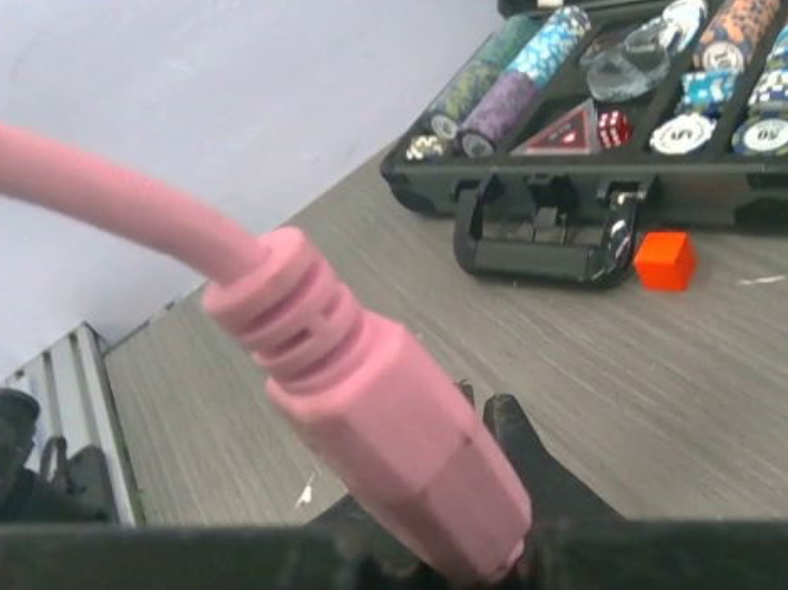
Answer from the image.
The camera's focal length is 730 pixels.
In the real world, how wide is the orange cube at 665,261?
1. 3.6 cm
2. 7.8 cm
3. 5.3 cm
1

